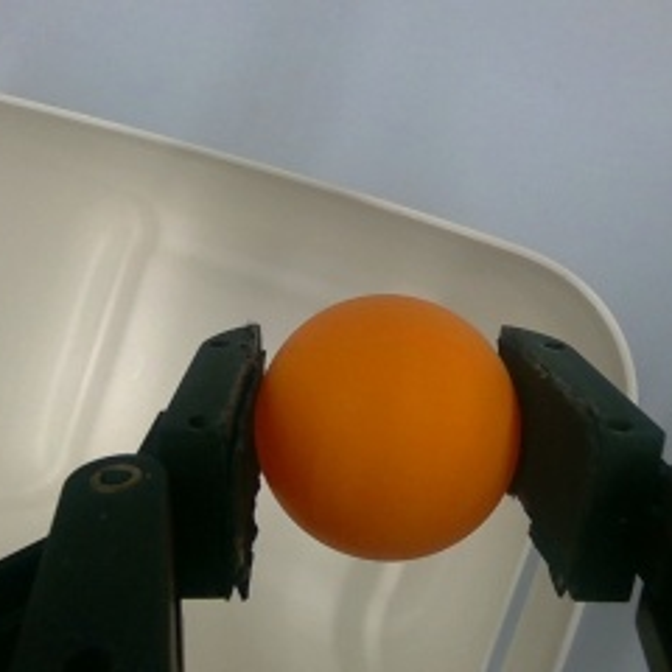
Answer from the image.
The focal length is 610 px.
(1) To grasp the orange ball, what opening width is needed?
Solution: 0.038 metres
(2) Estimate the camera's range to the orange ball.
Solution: 0.079 metres
